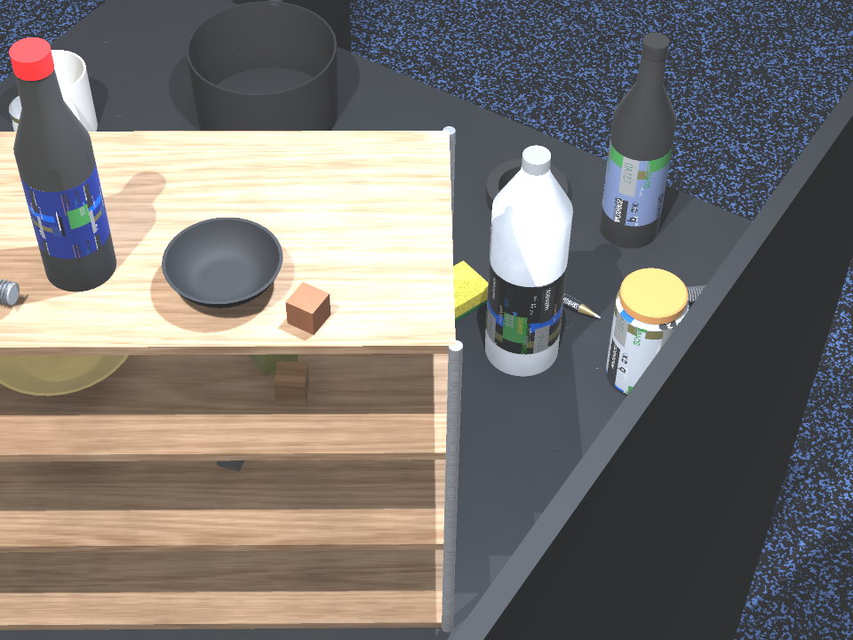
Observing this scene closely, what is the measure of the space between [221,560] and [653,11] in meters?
2.554

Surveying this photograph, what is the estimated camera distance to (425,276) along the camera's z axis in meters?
1.290

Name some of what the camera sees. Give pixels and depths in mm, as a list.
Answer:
- pot (264, 64): 2165 mm

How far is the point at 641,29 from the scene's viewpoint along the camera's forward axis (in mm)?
3762

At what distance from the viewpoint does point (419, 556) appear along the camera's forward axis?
1.618 m

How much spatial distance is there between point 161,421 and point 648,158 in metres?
0.738

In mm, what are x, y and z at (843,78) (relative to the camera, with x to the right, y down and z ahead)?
(1000, -578, 3640)

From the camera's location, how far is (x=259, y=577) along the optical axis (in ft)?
5.247

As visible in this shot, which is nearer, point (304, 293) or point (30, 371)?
point (304, 293)

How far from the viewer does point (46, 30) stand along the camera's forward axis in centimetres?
374.7

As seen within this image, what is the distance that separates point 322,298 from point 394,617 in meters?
0.466

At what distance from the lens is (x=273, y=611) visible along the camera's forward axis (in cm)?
157.2

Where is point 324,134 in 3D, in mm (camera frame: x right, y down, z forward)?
(-94, -172, 1410)

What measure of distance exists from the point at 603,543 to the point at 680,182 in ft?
7.029

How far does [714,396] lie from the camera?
1520 millimetres

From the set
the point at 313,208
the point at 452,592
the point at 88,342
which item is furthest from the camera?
the point at 452,592

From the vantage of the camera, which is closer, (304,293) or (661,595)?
(304,293)

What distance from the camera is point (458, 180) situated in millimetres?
2022
